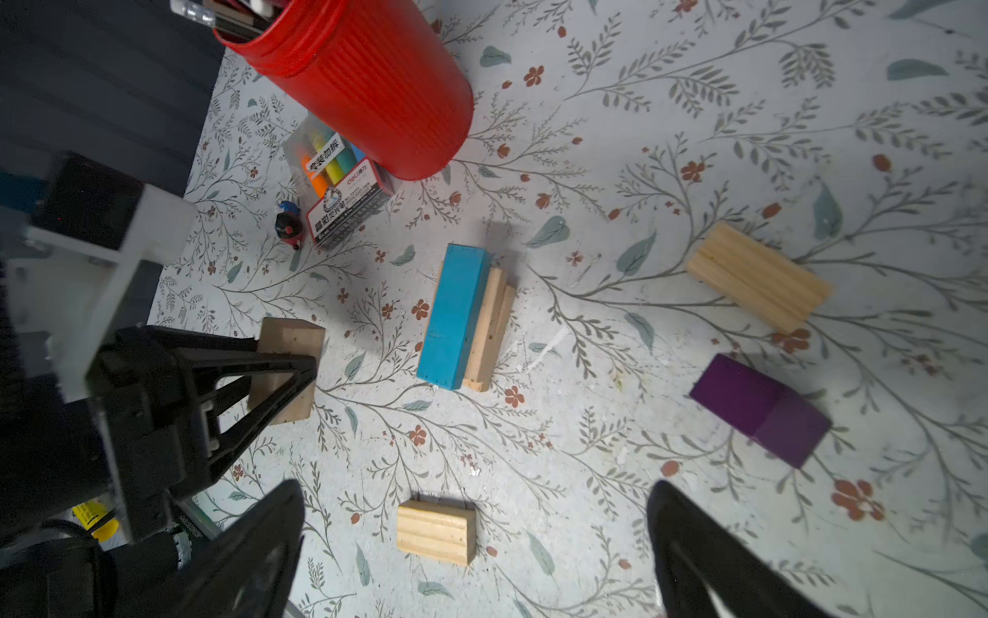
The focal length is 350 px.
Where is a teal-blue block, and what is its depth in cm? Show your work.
Location: (468, 260)
Endpoints: (437, 384), (471, 247)
Size in the image = sqrt((471 - 437)^2 + (384 - 247)^2) = 141 px
Actual size ≈ 8.8 cm
Distance from the camera = focal length * actual size / size in the image = 350 * 8.8 / 141 = 21.8 cm
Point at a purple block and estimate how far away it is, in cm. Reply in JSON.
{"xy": [763, 408], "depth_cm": 16.8}
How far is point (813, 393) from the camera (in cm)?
18.2
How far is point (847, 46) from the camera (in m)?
0.195
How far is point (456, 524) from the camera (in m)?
0.241
